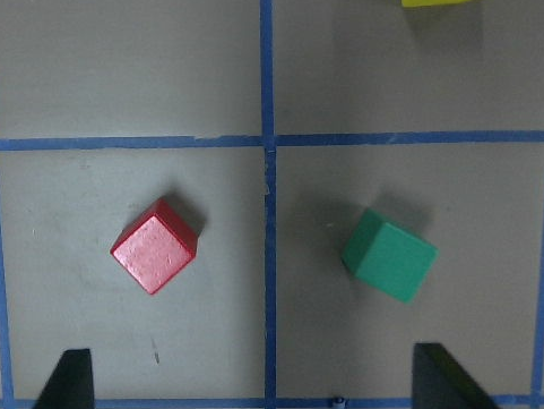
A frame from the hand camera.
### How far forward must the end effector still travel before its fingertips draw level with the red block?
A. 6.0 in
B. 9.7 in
B

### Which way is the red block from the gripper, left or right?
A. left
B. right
A

